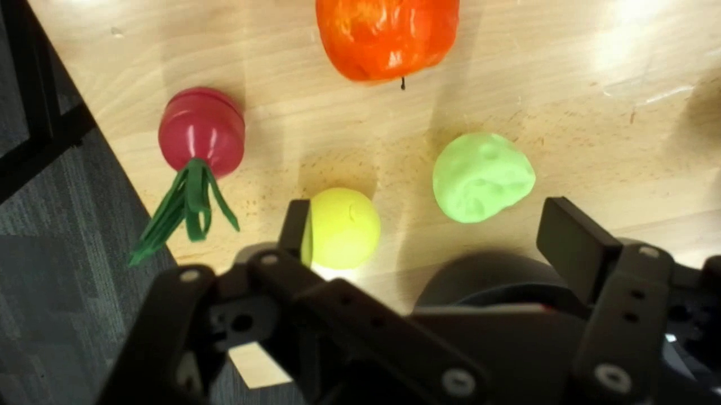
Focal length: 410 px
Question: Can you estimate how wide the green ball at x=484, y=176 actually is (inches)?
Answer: 2.4 in

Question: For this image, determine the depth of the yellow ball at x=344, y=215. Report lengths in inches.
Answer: 10.9 in

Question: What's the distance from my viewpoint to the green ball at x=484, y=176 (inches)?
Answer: 10.2 in

